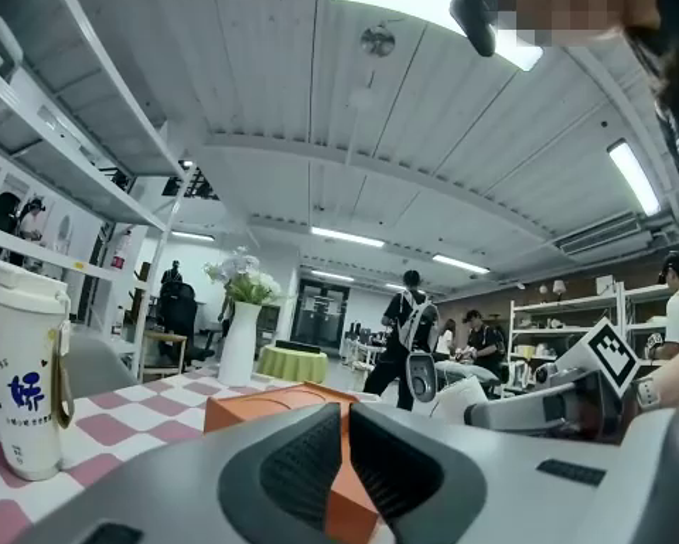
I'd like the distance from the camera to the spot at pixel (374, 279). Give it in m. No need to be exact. Approximately 4.7 meters
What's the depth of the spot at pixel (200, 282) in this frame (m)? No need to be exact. Approximately 4.5 meters
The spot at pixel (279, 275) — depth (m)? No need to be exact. Approximately 4.7 meters
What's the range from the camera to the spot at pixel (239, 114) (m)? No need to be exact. Approximately 2.0 meters
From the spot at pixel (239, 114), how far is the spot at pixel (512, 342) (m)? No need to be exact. Approximately 5.5 meters
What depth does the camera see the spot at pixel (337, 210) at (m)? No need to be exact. Approximately 3.4 meters
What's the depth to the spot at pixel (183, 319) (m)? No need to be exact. Approximately 1.9 meters
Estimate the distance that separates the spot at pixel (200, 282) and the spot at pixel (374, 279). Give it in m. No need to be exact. Approximately 4.0 meters
